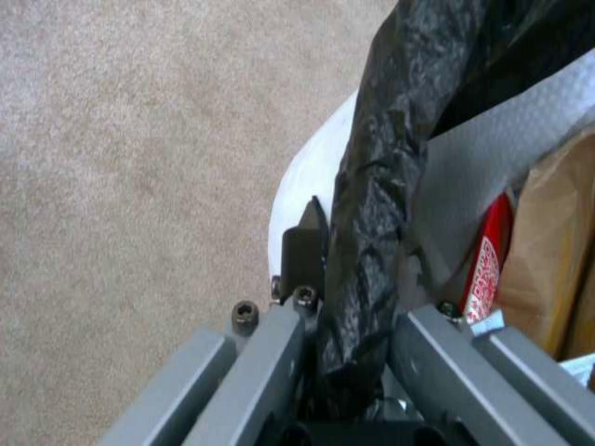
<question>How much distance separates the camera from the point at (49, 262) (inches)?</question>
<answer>14.7</answer>
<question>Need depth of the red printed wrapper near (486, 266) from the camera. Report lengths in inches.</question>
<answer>5.6</answer>
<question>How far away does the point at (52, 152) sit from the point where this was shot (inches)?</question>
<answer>16.1</answer>
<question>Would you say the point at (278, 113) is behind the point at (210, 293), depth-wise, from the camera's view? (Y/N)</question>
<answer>Y.</answer>
